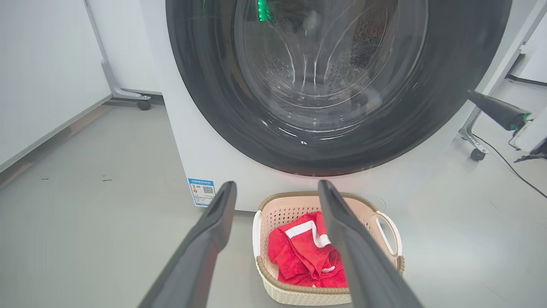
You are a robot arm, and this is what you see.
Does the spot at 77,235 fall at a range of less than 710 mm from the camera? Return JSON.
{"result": true}
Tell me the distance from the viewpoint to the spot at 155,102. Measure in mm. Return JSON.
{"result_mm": 936}
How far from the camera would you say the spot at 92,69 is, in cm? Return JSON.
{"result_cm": 78.7}
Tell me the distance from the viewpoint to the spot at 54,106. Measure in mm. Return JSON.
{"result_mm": 684}
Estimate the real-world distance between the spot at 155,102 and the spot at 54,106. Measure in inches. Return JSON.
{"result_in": 13.4}
